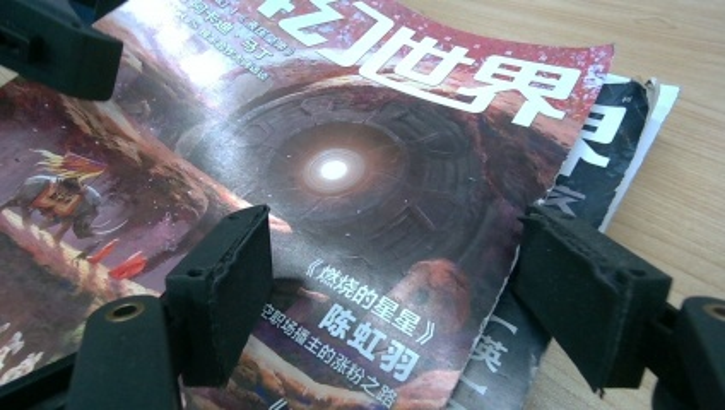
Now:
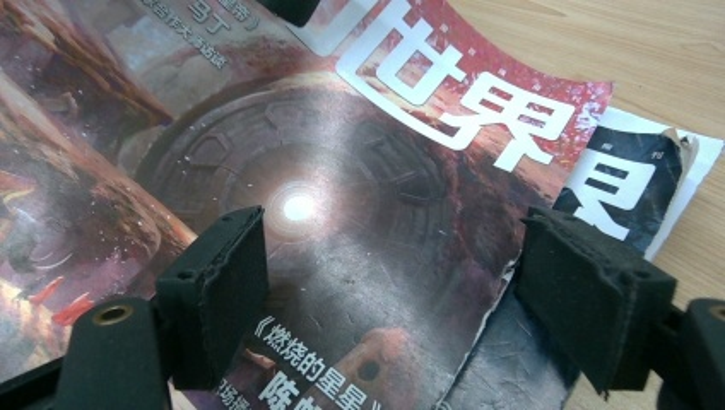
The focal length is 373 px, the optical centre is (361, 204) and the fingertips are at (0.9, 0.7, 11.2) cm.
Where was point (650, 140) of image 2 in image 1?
[620, 88]
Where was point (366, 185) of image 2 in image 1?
[395, 146]
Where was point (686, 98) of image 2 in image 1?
[643, 63]
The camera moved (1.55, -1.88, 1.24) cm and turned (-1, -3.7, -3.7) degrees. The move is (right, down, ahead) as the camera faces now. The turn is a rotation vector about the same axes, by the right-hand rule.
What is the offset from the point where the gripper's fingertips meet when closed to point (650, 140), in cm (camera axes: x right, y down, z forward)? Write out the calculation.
In image 1: (620, 88)
Lens distortion: small
Without the rotation = (620, 88) rotated by (1, 3.7, 3.7) degrees = (667, 94)
Disparity in y = 94 - 140 = -46 px
Pixels from centre = 94 - 204 = -110 px
Depth = (focal length · move down - pixels from centre · move ahead) / disparity = (373 · (-1.88) - (-110) · 1.24) / (-46) = (-701.24 - (-136.4)) / (-46) = -564.84 / (-46) = 12.3 cm
Right of the camera = (x - centre x) · depth / focal length = (650 - 361) · 12.3 / 373 = 9.5 cm
Down from the camera = (y - centre y) · depth / focal length = (140 - 204) · 12.3 / 373 = -2.1 cm
From the fingertips = (right, down, depth) - fingertips = (9.5, -2.1, 12.3) - (0.9, 0.7, 11.2) = (8.6, -2.8, 1.1) cm
Between the fingers? no
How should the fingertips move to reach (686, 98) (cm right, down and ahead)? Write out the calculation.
In image 1: (643, 63)
Lens distortion: small
Without the rotation = (643, 63) rotated by (1, 3.7, 3.7) degrees = (694, 68)
Disparity in y = 68 - 98 = -30 px
Pixels from centre = 68 - 204 = -136 px
Depth = (focal length · move down - pixels from centre · move ahead) / disparity = (373 · (-1.88) - (-136) · 1.24) / (-30) = (-701.24 - (-168.64)) / (-30) = -532.6 / (-30) = 17.8 cm
Right of the camera ≈ 15.7 cm
Down from the camera ≈ -5.1 cm
From the fingertips = (right, down, depth) - fingertips = (15.7, -5.1, 17.8) - (0.9, 0.7, 11.2) = (14.8, -5.8, 6.6) cm
Between the fingers? no
